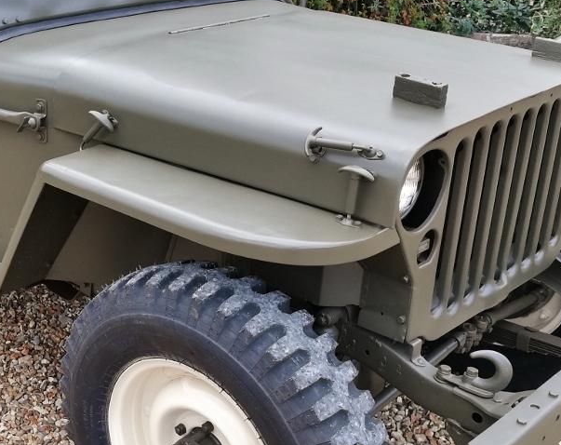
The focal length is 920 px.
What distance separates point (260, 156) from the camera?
2053mm

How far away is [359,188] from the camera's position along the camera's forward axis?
6.26 feet

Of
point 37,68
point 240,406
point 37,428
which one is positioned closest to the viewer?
point 240,406

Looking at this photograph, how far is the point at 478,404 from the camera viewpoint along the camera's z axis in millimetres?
2074

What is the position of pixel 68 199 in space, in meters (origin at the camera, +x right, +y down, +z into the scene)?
(-0.54, -0.06, 2.31)

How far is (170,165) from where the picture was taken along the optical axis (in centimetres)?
220

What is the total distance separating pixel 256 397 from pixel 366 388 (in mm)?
530

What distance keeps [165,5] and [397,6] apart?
3.73 meters

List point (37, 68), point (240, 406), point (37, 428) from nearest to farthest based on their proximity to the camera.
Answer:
point (240, 406) < point (37, 68) < point (37, 428)

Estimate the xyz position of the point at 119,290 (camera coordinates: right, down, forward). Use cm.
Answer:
(-38, 16, 214)

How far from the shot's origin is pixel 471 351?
2575 millimetres

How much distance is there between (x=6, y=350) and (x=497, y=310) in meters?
1.77

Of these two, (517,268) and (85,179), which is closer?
(85,179)

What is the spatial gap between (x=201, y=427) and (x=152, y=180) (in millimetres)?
596

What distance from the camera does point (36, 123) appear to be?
2378 mm

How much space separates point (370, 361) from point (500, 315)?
1.92 ft

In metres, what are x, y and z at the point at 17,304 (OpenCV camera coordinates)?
(-1.07, 0.34, 3.65)

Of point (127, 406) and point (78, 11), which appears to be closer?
point (127, 406)

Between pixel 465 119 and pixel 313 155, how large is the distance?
342 millimetres

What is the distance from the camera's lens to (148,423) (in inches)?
91.1

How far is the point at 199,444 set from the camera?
2.15 meters

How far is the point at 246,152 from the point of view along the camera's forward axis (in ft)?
6.80

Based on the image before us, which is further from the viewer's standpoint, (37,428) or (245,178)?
(37,428)
